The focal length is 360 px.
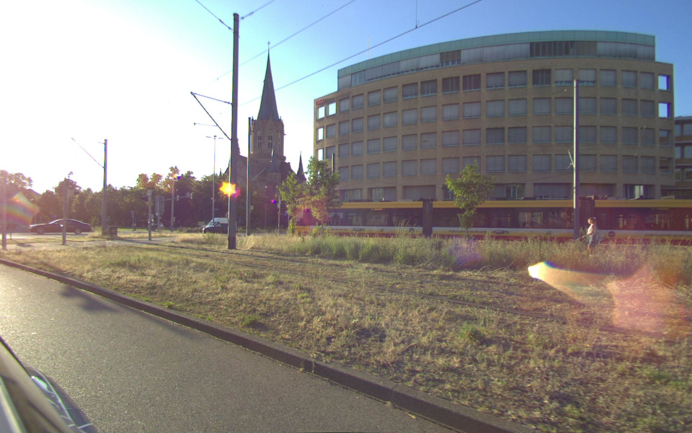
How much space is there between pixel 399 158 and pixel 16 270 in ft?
148

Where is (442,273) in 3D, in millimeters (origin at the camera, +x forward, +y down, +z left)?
(9416, 1475, -2663)

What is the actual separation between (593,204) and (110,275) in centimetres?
2890

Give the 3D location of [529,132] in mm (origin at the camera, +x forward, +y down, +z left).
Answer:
(45419, -10094, -23855)

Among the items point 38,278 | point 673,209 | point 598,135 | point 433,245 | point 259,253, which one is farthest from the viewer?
point 598,135

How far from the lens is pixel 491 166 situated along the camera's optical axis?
46411 millimetres

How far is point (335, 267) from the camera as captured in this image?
11.1 meters

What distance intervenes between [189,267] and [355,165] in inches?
1798

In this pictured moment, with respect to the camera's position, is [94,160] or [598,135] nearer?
[94,160]

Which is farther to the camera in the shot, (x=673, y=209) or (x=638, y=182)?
(x=638, y=182)

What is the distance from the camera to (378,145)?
52.7m

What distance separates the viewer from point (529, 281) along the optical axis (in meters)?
8.20

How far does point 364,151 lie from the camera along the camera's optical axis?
177 ft

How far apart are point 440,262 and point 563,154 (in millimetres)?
43215

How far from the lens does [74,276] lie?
28.1ft

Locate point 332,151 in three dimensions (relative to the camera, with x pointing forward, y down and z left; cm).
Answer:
(5823, -1004, 139)

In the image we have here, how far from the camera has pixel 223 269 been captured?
998 cm

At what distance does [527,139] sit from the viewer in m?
45.5

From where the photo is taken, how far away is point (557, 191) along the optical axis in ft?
149

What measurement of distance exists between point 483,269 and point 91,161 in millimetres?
28137

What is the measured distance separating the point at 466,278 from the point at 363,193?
148ft

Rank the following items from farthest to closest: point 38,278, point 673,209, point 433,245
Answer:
point 673,209, point 433,245, point 38,278

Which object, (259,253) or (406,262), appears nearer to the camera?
(406,262)
